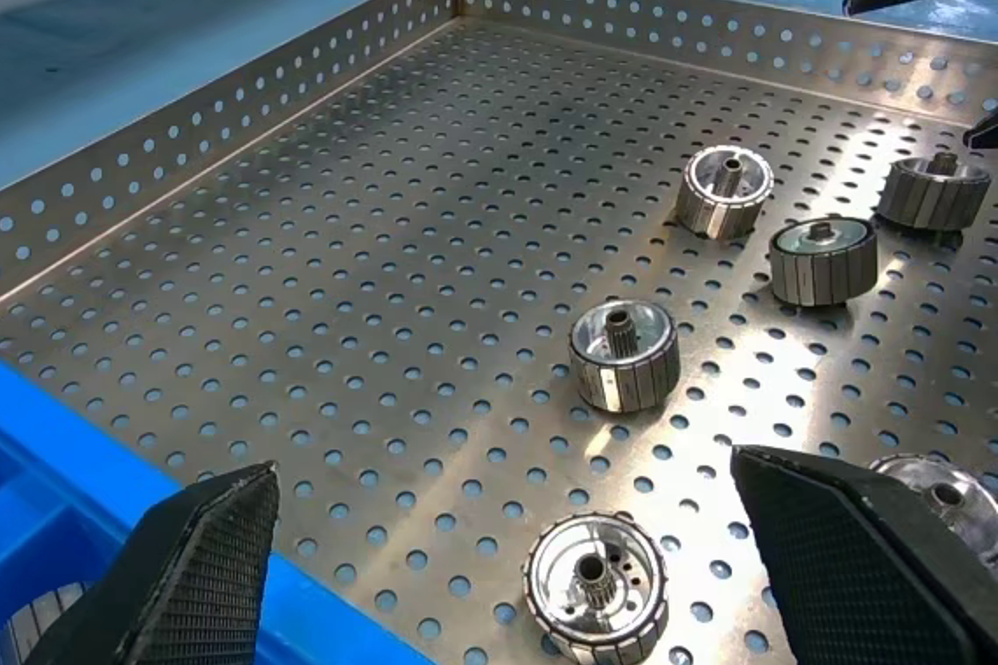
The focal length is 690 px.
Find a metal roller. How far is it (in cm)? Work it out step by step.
Pixel: (825, 256)
Edges: (821, 219), (826, 305)
Span in the image = sqrt((826 - 821)^2 + (305 - 219)^2) = 86 px
Physical span ≈ 3.9 cm
Distance from the camera = focal length * physical span / span in the image = 690 * 3.9 / 86 = 31.3 cm
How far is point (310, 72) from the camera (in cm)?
46.2
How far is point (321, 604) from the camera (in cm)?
13.7
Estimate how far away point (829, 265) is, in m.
0.291
